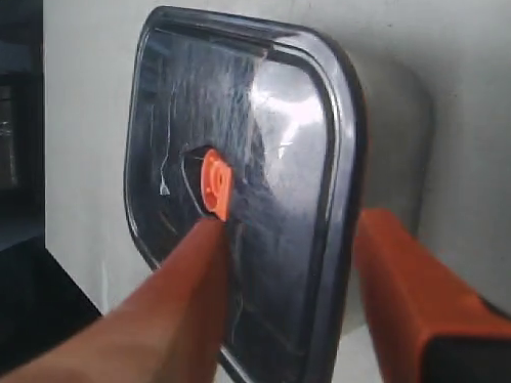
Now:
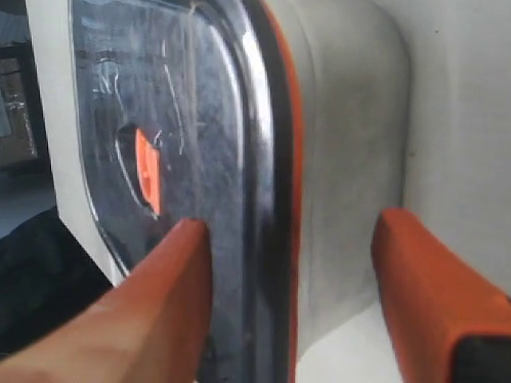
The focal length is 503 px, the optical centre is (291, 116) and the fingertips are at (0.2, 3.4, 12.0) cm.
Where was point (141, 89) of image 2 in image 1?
[224, 119]
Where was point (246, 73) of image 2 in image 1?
[336, 112]
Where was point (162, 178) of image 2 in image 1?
[234, 190]
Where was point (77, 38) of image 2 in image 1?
[144, 73]
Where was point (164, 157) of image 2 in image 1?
[240, 173]
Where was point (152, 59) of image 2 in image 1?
[241, 97]
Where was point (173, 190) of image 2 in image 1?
[246, 199]
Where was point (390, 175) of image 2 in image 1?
[410, 204]
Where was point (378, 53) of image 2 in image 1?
[412, 107]
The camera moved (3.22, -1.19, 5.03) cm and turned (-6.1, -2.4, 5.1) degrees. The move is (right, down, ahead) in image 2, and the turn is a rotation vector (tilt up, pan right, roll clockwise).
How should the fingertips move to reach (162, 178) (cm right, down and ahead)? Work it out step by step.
Match in image 1: (234, 190)
Lens distortion: small
Without the rotation = (234, 190) rotated by (6.1, 2.4, -5.1) degrees = (260, 140)
Disparity in x = 260 - 162 = 98 px
Pixels from centre = 260 - 291 = -31 px
Depth = (focal length * move right - pixels from centre * move ahead) / disparity = (503 * 3.22 - (-31) * 5.03) / 98 = (1619.66 - (-155.93)) / 98 = 1775.59 / 98 = 18.1 cm
Right of the camera = (x - centre x) * depth / focal length = (162 - 291) * 18.1 / 503 = -4.6 cm
Down from the camera = (y - centre y) * depth / focal length = (178 - 116) * 18.1 / 503 = 2.2 cm
From the fingertips = (right, down, depth) - fingertips = (-4.6, 2.2, 18.1) - (0.2, 3.4, 12.0) = (-4.8, -1.2, 6.1) cm
Between the fingers? no
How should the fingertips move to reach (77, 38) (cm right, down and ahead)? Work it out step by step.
Match in image 1: (144, 73)
Lens distortion: small
Without the rotation = (144, 73) rotated by (6.1, 2.4, -5.1) degrees = (159, 32)
Disparity in x = 159 - 77 = 82 px
Pixels from centre = 159 - 291 = -132 px
Depth = (focal length * move right - pixels from centre * move ahead) / disparity = (503 * 3.22 - (-132) * 5.03) / 82 = (1619.66 - (-663.96)) / 82 = 2283.62 / 82 = 27.8 cm
Right of the camera = (x - centre x) * depth / focal length = (77 - 291) * 27.8 / 503 = -11.8 cm
Down from the camera = (y - centre y) * depth / focal length = (38 - 116) * 27.8 / 503 = -4.3 cm
From the fingertips = (right, down, depth) - fingertips = (-11.8, -4.3, 27.8) - (0.2, 3.4, 12.0) = (-12.0, -7.7, 15.8) cm
Between the fingers? no
